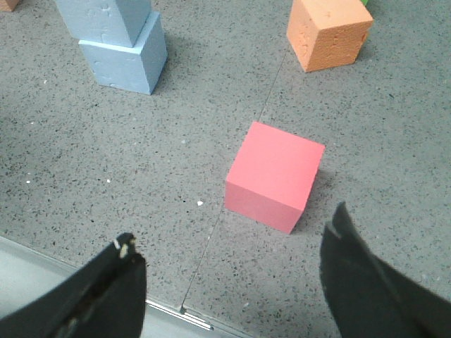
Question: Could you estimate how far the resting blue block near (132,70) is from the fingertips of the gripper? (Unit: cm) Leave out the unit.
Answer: 27

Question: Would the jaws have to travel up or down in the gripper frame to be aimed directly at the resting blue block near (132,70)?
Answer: up

